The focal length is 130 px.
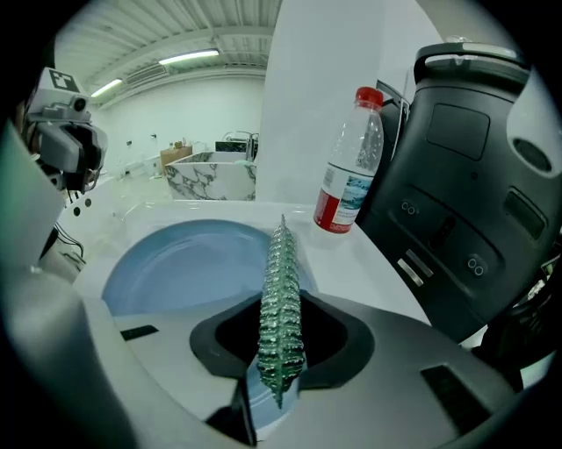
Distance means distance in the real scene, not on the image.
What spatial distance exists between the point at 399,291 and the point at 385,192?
36.6cm

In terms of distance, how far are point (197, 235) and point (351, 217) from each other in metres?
0.231

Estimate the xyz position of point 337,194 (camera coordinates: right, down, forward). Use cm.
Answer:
(6.8, -4.0, 15.7)

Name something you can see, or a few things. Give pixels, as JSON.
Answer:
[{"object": "green scrubber", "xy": [282, 288]}]

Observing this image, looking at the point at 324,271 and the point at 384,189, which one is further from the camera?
the point at 384,189

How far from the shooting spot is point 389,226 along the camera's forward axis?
35.6 cm

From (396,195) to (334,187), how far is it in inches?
13.44

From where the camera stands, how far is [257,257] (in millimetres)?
190

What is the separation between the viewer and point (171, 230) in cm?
16.1

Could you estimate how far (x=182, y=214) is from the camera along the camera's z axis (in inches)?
8.72

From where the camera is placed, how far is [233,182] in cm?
58.2

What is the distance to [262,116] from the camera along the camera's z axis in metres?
0.214

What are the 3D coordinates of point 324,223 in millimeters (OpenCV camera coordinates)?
(60, -4, 188)

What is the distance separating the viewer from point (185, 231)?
0.175 m

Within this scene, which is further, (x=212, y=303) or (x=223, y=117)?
(x=223, y=117)

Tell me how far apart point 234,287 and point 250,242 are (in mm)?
72

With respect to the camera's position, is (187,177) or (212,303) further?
(187,177)

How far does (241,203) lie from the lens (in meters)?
0.268
